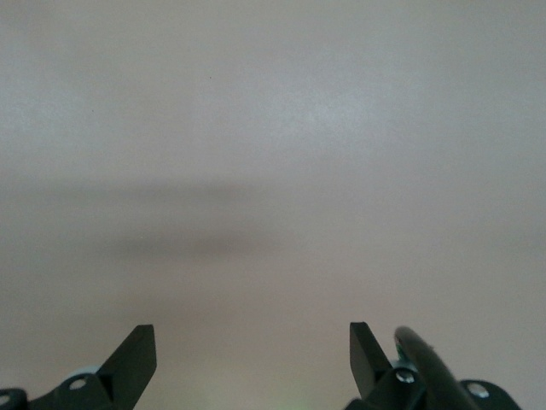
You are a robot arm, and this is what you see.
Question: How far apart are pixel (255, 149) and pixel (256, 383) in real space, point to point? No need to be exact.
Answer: Best guess: 46 centimeters.

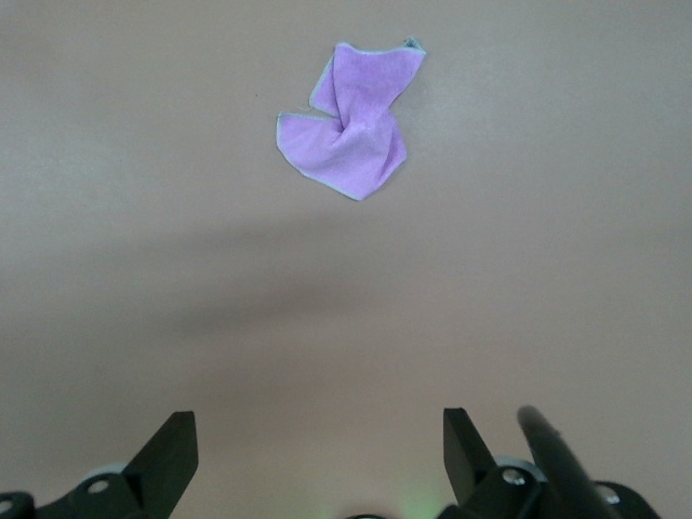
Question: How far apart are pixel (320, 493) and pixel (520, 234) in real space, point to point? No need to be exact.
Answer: Best guess: 52 centimeters.

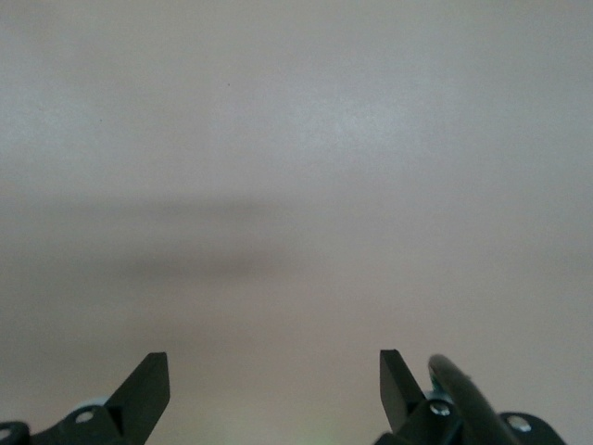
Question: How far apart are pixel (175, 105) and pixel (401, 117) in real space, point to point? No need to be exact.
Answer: Best guess: 35 centimeters.

